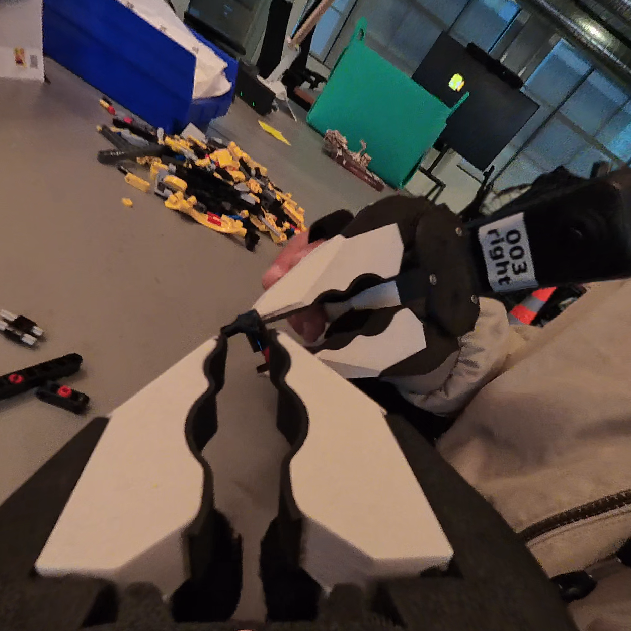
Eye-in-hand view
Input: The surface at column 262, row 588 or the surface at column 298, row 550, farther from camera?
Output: The surface at column 262, row 588
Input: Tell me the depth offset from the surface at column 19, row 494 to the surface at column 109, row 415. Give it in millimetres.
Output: 23 millimeters
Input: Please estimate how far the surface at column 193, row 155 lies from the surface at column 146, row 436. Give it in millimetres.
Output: 455 millimeters
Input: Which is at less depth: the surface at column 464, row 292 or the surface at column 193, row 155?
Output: The surface at column 464, row 292
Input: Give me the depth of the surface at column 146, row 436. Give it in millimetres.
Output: 81 millimeters
